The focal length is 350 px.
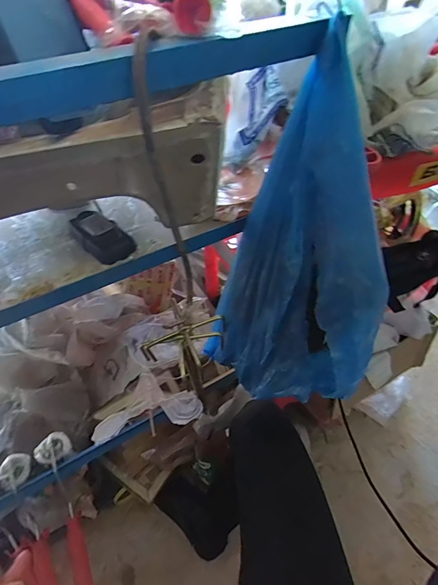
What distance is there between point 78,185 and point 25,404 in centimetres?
71.0

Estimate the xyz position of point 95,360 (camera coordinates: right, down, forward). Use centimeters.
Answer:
(-33.4, 18.3, 95.0)

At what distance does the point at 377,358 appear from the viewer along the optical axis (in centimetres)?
88.4

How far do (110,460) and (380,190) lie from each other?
952mm

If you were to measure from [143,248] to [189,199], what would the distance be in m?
0.103

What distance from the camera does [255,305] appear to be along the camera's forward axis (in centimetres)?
47.0

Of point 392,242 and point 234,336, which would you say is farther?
point 392,242

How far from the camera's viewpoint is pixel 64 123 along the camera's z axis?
0.971 feet

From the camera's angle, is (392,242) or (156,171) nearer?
(156,171)

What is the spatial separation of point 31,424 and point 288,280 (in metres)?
0.730

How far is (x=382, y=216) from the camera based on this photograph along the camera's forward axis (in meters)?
0.800

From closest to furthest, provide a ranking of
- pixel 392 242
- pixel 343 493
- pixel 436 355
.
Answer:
pixel 392 242 < pixel 343 493 < pixel 436 355

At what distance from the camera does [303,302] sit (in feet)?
1.493

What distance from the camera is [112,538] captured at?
95.5cm

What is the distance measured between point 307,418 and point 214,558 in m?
0.475

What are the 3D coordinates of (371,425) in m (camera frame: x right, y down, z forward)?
(0.501, 0.439, 1.159)

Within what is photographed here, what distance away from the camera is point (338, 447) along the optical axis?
3.693 ft

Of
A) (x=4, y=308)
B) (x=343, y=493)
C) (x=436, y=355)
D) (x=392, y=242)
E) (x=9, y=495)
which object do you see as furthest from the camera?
(x=436, y=355)

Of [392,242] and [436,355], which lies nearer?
[392,242]

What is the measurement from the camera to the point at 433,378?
4.166 feet

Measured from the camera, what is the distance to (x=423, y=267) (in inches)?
28.82

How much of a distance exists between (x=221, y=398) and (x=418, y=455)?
0.672 m

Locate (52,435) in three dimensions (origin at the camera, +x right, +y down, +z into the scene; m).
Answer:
(-0.329, 0.283, 0.696)
